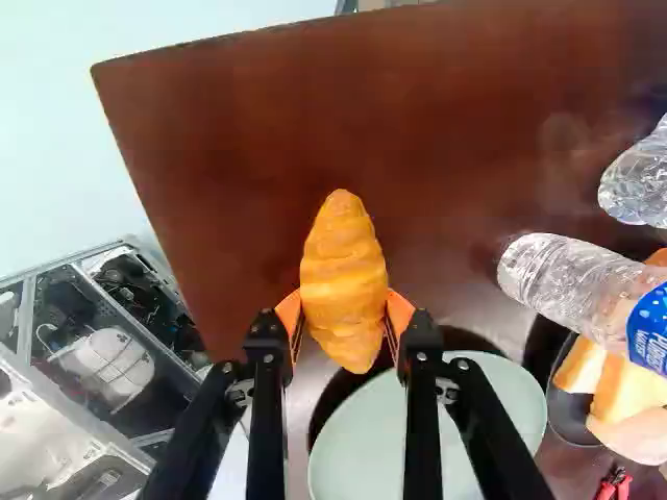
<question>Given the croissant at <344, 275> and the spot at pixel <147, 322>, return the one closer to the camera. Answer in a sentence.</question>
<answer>The croissant at <344, 275> is nearer the lens.</answer>
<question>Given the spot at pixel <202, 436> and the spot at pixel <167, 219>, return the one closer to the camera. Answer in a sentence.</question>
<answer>The spot at pixel <202, 436> is nearer the lens.</answer>
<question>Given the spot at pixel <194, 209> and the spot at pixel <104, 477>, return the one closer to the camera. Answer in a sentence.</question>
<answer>The spot at pixel <194, 209> is nearer the lens.</answer>
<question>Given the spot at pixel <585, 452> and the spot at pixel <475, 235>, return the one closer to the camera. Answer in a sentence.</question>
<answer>The spot at pixel <475, 235> is nearer the lens.</answer>
